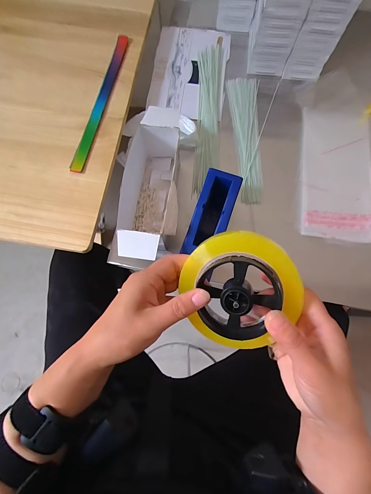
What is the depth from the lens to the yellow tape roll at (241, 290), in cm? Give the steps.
Opposite edges: (178, 290), (303, 290)
True size parallel to the image plane ≈ 12.1 cm
Size in pixels = 303 − 178 = 125 px
Focal length ≈ 250 px
Depth = focal length × true size ÷ size in pixels = 250 × 12.1 ÷ 125 = 24.2 cm
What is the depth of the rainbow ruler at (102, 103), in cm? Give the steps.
Opposite edges: (125, 36), (75, 172)
True size parallel to the image plane ≈ 30.9 cm
Size in pixels = √((125 − 75)² + (172 − 36)²) = 145 px
Depth = focal length × true size ÷ size in pixels = 250 × 30.9 ÷ 145 = 53.3 cm
